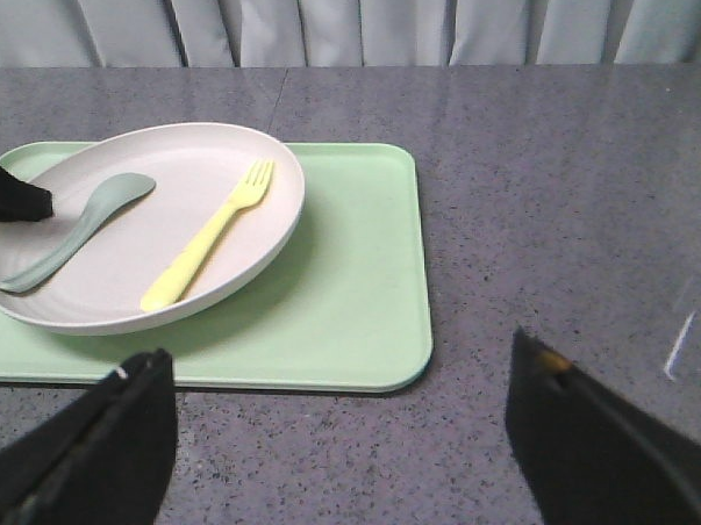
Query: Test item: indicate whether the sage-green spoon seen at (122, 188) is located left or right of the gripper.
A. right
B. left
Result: B. left
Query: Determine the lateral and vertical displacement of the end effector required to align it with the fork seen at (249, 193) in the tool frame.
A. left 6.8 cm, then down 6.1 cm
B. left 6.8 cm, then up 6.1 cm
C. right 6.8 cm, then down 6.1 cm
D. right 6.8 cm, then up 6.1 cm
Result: A. left 6.8 cm, then down 6.1 cm
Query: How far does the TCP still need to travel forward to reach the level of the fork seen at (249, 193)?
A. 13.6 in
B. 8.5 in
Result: A. 13.6 in
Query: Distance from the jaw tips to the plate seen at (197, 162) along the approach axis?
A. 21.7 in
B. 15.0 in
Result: B. 15.0 in
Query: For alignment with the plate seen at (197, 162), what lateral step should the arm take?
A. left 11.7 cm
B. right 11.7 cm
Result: A. left 11.7 cm
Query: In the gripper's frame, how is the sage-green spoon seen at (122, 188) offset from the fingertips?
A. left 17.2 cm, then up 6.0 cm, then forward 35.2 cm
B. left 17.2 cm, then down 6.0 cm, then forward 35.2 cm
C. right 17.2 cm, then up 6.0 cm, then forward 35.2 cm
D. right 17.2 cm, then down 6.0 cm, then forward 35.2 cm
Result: B. left 17.2 cm, then down 6.0 cm, then forward 35.2 cm
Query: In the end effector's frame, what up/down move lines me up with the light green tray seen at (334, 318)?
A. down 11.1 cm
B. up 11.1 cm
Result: A. down 11.1 cm
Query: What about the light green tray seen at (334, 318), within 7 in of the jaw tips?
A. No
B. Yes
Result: A. No
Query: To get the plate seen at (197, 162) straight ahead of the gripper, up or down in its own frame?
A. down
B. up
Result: A. down
